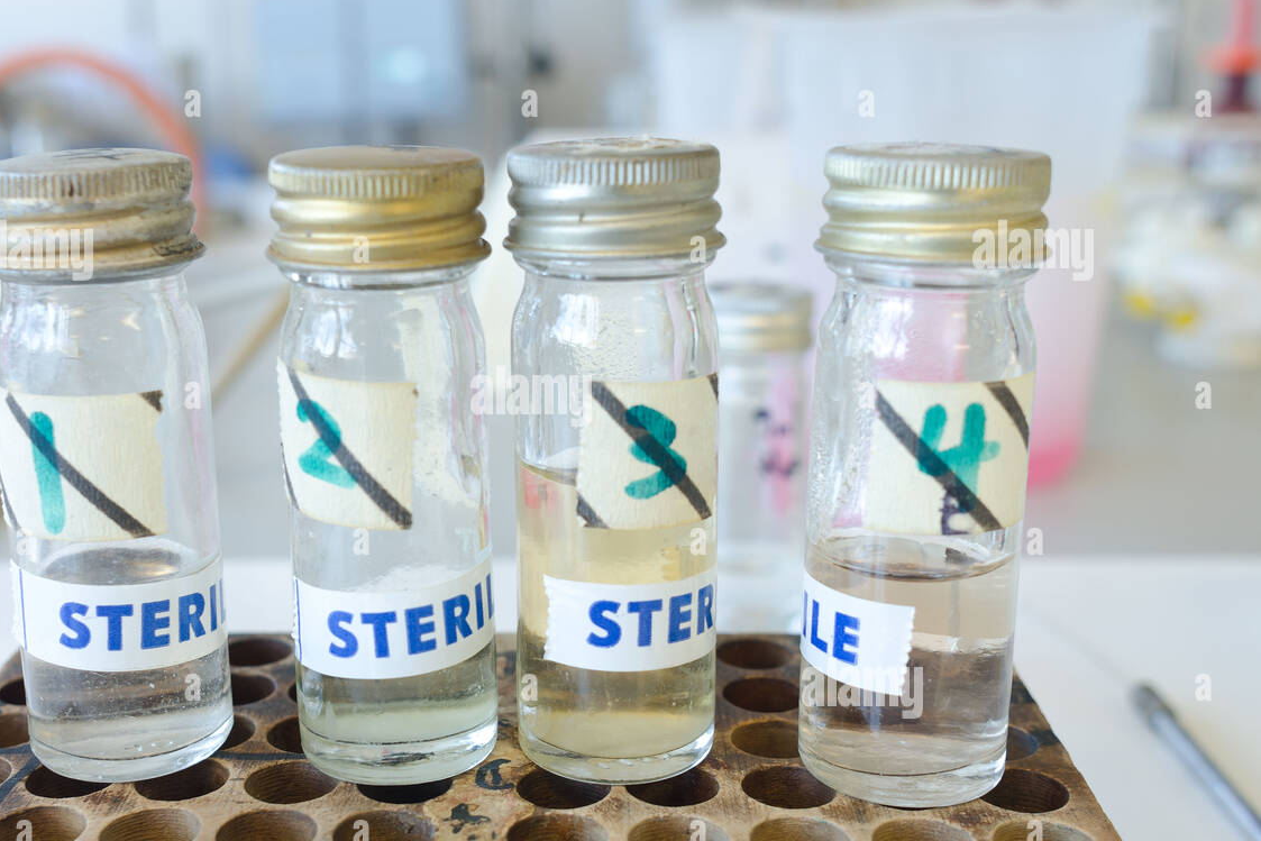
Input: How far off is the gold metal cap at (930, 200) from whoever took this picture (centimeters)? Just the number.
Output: 23.6
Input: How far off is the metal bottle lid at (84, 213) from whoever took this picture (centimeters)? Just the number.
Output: 24.5
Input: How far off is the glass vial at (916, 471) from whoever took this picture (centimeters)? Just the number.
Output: 25.1
